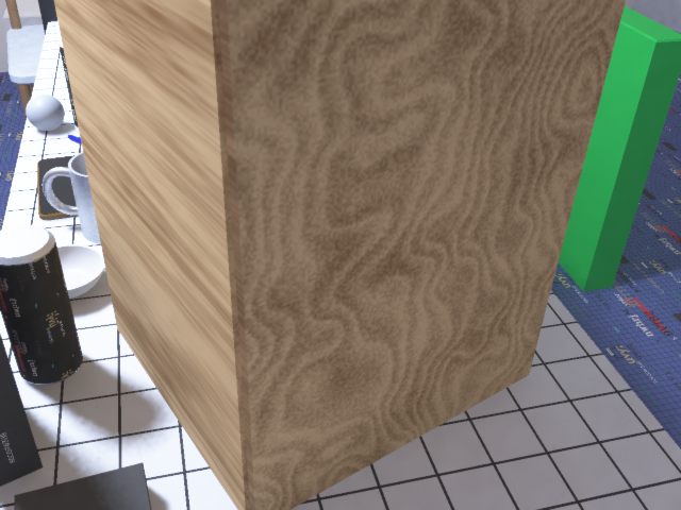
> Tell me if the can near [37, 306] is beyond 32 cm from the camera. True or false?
True.
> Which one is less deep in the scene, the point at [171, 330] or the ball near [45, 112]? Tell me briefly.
The point at [171, 330] is closest.
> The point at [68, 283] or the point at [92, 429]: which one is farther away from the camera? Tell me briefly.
The point at [68, 283] is farther.
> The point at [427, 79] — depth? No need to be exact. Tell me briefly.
Somewhere near 38 cm.
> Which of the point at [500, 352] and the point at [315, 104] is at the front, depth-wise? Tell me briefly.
The point at [315, 104].
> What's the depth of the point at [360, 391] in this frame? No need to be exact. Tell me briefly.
The camera is 50 cm from the point at [360, 391].
